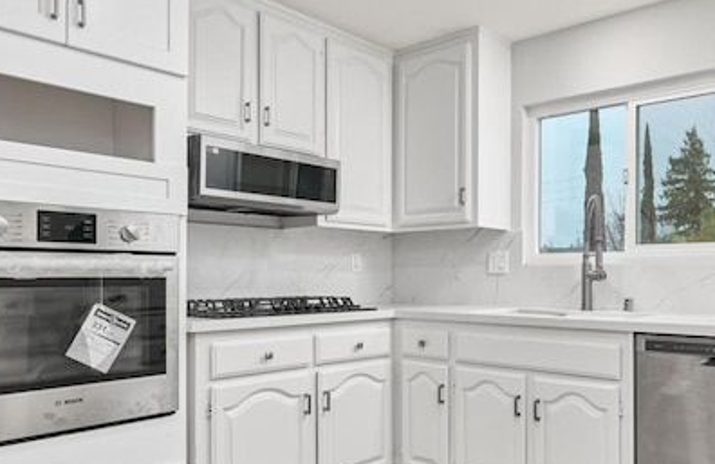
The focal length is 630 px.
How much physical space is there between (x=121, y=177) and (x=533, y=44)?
7.22ft

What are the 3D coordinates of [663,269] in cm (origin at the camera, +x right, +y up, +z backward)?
(142, -17, -276)

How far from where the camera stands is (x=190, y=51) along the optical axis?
281 centimetres

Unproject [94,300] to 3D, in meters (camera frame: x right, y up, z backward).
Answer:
(-0.86, -0.23, -2.23)

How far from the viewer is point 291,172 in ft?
9.69

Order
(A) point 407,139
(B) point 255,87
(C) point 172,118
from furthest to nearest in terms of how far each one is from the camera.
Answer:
(A) point 407,139
(B) point 255,87
(C) point 172,118

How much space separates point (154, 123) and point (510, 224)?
188 centimetres

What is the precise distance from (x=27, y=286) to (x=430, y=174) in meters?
2.01

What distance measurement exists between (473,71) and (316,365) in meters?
1.69

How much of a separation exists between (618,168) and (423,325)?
126 centimetres

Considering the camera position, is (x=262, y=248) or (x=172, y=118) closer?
(x=172, y=118)

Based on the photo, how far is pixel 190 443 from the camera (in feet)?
8.12

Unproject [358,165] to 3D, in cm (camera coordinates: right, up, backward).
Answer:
(2, 36, -347)

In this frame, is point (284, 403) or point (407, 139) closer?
point (284, 403)

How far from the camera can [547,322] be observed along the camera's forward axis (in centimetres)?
254

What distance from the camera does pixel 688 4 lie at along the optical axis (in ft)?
9.03

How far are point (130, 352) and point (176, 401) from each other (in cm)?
25

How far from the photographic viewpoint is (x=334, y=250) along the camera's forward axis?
12.0 feet

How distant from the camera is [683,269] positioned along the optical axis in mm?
2692

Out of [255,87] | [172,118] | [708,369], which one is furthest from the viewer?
[255,87]

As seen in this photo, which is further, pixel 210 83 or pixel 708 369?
pixel 210 83

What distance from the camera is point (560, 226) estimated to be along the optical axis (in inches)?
130

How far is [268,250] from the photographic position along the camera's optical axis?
3356mm
